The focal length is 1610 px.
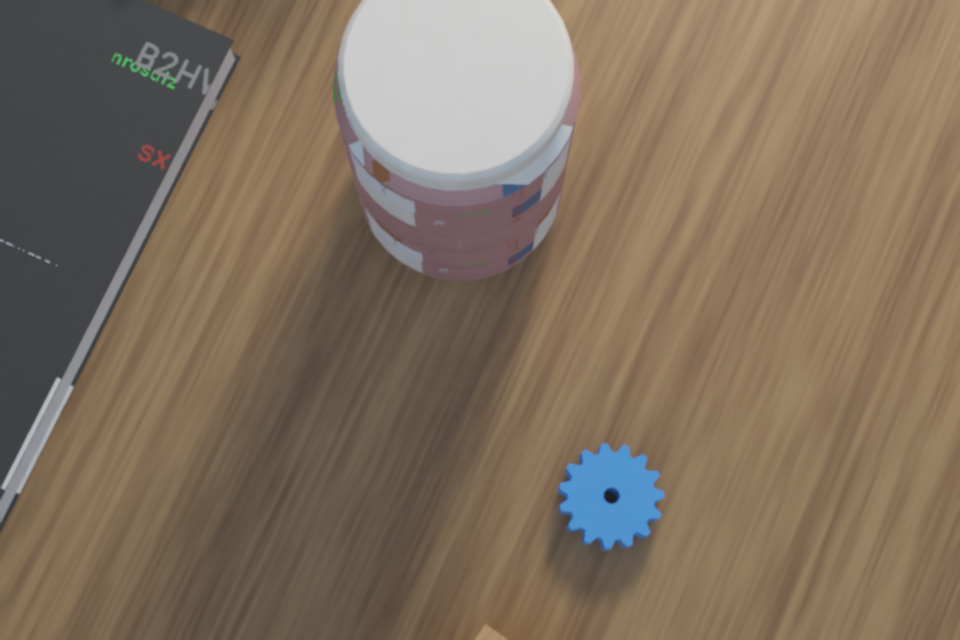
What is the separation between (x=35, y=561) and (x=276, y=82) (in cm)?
21.1

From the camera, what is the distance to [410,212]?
539 mm

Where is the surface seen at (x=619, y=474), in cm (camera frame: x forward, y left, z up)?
(60.8, -5.3, -5.8)

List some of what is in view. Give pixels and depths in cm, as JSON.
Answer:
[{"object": "gear", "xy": [625, 488], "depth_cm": 60.7}]

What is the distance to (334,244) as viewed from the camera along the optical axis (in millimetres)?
640

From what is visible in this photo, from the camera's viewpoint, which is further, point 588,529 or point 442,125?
point 588,529

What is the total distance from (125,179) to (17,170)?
4.2 centimetres

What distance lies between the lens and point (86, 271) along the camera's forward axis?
24.30 inches

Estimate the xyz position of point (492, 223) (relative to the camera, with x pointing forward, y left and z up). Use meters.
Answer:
(0.548, -0.004, 0.033)

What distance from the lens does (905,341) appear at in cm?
63.3

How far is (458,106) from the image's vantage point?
0.50 m

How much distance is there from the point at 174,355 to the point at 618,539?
0.614ft

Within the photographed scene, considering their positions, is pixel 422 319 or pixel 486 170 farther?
pixel 422 319

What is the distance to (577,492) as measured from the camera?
23.88 inches

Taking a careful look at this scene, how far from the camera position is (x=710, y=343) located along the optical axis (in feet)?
2.08

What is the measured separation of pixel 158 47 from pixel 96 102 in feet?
0.11

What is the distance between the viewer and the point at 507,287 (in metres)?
0.64

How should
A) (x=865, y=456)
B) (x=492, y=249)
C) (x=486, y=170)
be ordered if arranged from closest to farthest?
1. (x=486, y=170)
2. (x=492, y=249)
3. (x=865, y=456)
